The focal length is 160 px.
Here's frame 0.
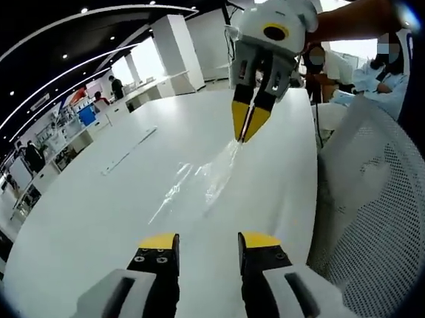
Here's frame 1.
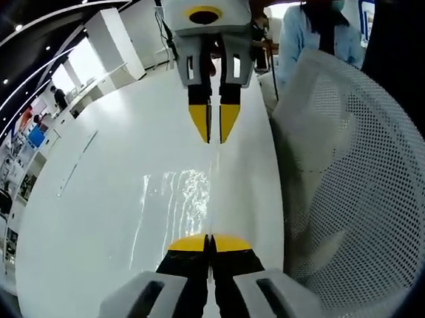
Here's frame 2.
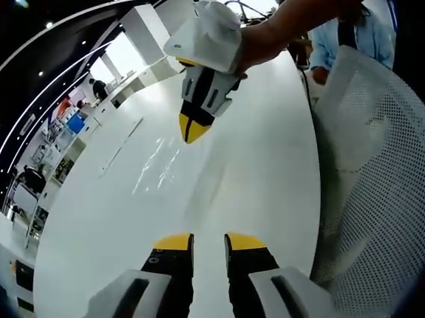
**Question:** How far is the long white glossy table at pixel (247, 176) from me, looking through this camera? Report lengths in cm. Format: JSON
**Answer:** {"result_cm": 23.9}

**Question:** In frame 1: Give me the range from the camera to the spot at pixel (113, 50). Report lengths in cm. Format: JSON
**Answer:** {"result_cm": 243.4}

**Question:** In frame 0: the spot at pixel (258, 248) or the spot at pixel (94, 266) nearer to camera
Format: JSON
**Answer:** {"result": "spot at pixel (258, 248)"}

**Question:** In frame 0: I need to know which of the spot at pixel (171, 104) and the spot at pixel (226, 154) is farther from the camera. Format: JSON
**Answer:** {"result": "spot at pixel (171, 104)"}

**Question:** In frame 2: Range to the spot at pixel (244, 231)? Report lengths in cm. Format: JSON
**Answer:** {"result_cm": 18.6}

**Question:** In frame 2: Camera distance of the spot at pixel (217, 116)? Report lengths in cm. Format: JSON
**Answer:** {"result_cm": 21.9}

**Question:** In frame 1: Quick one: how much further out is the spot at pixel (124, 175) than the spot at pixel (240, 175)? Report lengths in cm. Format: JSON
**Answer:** {"result_cm": 6.1}

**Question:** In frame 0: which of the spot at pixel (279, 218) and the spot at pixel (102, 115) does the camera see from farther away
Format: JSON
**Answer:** {"result": "spot at pixel (102, 115)"}

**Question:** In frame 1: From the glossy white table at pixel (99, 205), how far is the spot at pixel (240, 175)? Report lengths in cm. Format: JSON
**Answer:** {"result_cm": 28.2}

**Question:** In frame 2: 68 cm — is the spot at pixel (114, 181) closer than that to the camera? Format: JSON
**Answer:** {"result": true}

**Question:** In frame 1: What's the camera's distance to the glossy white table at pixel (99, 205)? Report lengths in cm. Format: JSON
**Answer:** {"result_cm": 25.1}

